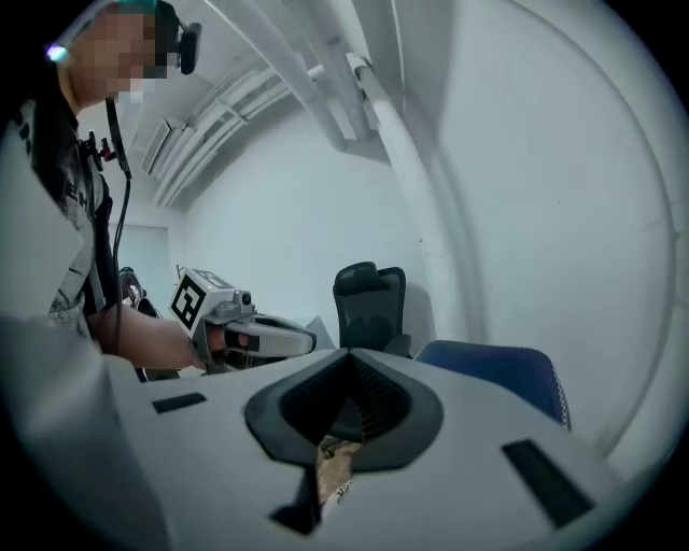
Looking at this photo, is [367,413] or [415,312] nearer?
[367,413]

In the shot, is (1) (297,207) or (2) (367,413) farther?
(1) (297,207)

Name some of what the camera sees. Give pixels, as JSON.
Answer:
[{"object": "blue chair", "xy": [494, 370]}]

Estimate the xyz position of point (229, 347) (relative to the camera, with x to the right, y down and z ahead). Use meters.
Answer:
(-0.139, 0.088, 0.159)

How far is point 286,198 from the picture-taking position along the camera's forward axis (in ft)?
4.010

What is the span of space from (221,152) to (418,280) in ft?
8.671

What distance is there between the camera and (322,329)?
118.0 cm

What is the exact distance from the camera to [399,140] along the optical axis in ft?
1.559

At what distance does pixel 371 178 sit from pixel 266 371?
1.171m

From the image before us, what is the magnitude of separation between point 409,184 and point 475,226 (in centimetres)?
30.5

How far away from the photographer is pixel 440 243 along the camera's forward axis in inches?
19.05

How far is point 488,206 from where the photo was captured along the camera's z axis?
39.6cm

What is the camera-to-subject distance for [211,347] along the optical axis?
15.1cm

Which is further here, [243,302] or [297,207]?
[297,207]

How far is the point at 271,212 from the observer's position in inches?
50.56

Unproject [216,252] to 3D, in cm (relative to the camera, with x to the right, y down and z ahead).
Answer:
(-151.3, -24.4, 159.4)

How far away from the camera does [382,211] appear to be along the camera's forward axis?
100.2cm

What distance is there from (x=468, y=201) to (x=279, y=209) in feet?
4.270
